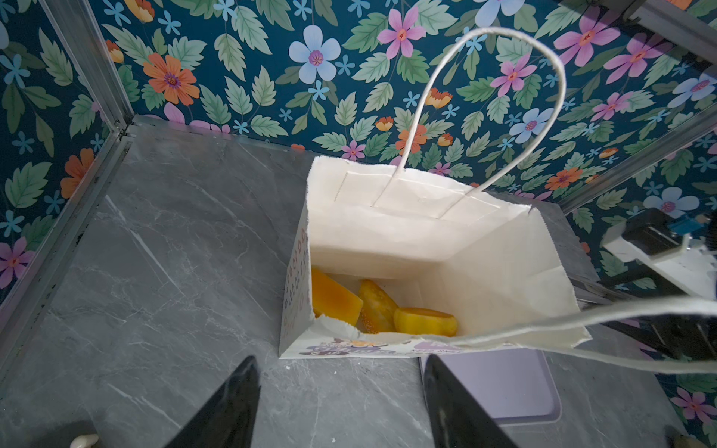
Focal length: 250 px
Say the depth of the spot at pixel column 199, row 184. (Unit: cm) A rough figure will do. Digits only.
45
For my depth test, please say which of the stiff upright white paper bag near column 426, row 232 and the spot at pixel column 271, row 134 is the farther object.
spot at pixel column 271, row 134
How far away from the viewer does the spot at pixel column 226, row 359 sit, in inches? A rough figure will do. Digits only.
13
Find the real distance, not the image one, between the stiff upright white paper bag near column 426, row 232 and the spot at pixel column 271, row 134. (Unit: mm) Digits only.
421
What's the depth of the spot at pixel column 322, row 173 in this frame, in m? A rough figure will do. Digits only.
0.19
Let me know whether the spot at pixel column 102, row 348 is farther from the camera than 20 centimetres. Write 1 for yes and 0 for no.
1
